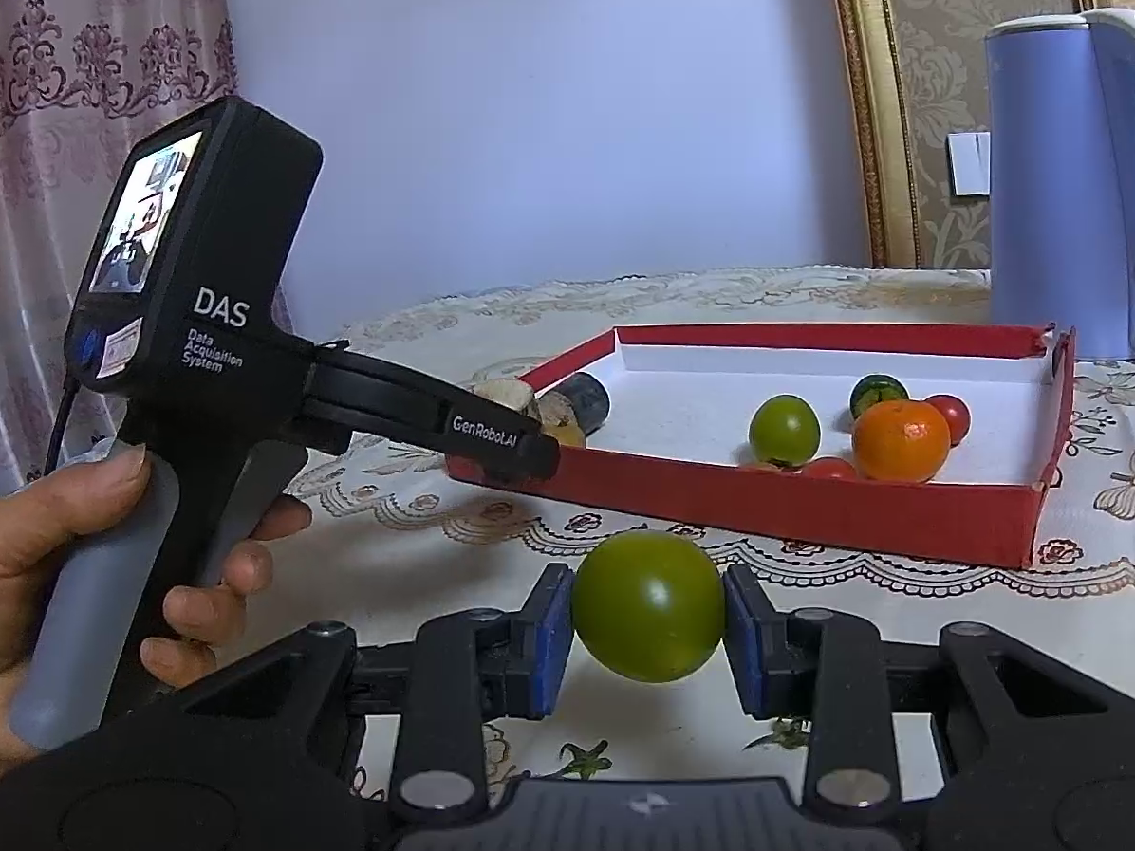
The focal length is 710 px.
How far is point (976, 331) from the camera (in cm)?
39.0
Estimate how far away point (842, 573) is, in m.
0.260
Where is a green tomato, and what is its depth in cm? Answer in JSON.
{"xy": [646, 594], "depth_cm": 12.8}
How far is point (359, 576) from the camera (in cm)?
31.4
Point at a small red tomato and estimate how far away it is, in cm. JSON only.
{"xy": [952, 406], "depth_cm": 32.4}
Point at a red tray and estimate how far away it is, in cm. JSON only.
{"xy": [683, 389], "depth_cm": 47.2}
